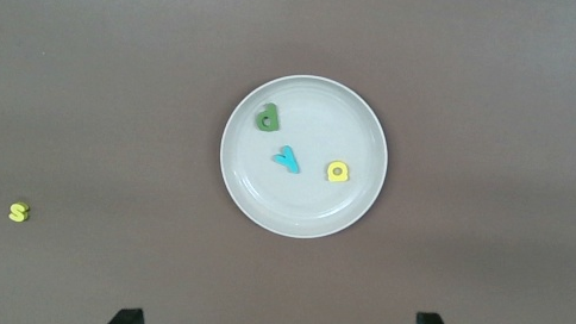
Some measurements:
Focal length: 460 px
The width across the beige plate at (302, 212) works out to 7.9 inches.
